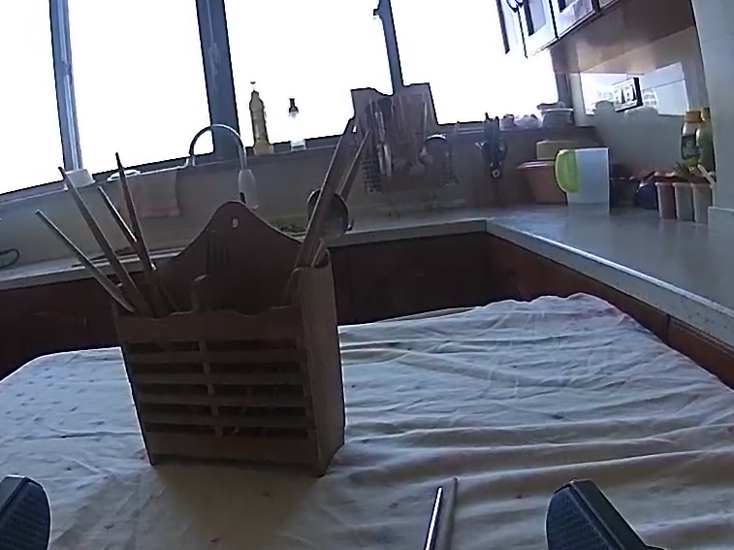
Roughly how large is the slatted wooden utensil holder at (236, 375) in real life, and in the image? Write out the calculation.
True span ~ 18.8 cm
Opposite edges: (217, 211), (239, 462)
Span in the image = sqrt((239 - 217)**2 + (462 - 211)**2) = 252 px
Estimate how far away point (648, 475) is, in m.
0.31
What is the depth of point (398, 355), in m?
0.62
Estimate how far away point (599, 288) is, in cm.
74.9
